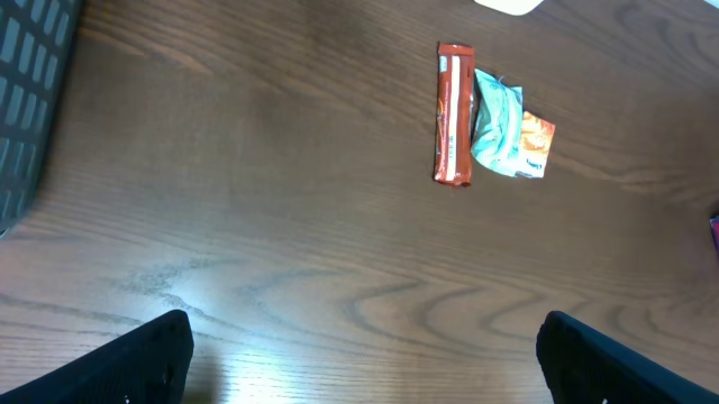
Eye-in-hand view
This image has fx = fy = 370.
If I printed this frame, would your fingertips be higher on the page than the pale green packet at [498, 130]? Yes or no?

No.

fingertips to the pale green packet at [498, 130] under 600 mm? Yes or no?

Yes.

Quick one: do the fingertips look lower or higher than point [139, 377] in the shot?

Higher.

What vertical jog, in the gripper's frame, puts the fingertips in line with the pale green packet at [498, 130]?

45 mm down.

